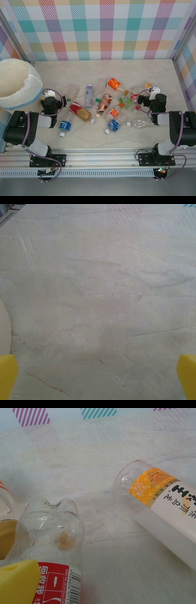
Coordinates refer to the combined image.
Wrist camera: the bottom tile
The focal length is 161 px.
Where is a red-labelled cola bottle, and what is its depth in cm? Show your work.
Pixel: (49, 534)
Edges: (11, 549), (81, 552)
Span in the image = sqrt((81 - 11)^2 + (552 - 549)^2) = 70 px
Physical span ≈ 5.6 cm
Depth = focal length * physical span / span in the image = 161 * 5.6 / 70 = 12.9 cm
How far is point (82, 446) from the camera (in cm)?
31.2
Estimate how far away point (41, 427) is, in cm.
39.4
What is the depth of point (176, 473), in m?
0.23
